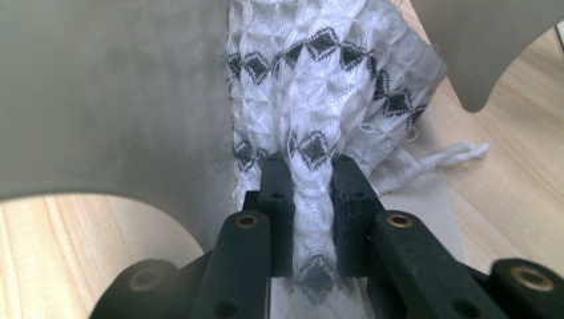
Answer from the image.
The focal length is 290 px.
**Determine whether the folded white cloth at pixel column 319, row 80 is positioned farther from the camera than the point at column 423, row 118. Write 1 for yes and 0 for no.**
0

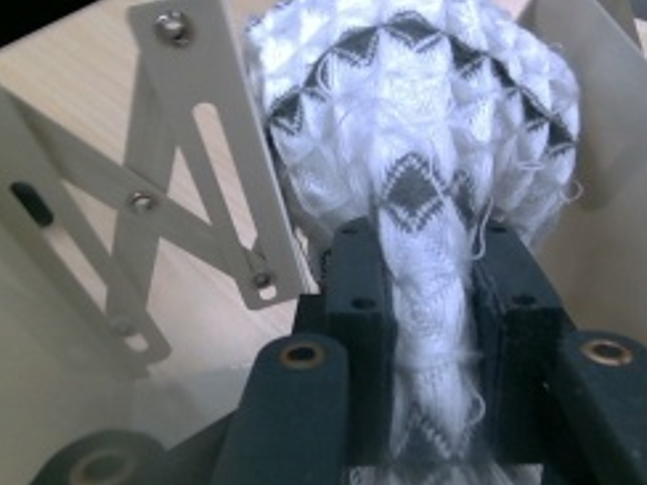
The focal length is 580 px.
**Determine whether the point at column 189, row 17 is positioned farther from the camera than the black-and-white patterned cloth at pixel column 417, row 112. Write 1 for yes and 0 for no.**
1

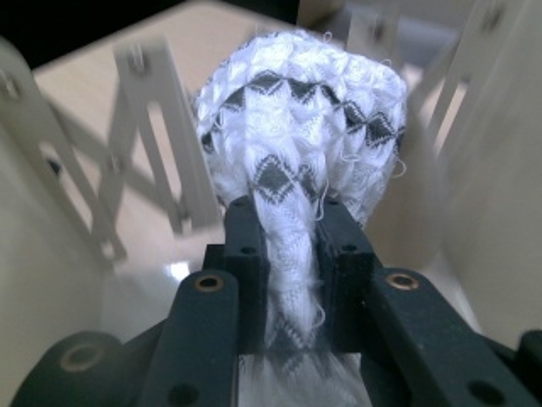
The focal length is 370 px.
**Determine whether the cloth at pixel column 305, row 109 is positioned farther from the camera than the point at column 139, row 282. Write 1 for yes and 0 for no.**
0

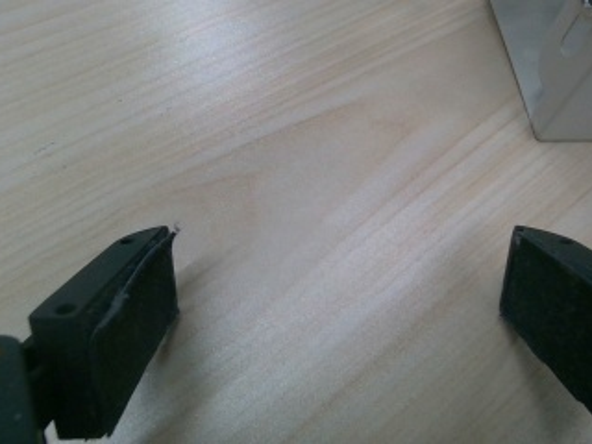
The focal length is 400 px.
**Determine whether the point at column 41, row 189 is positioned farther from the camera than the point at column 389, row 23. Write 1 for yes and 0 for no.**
0

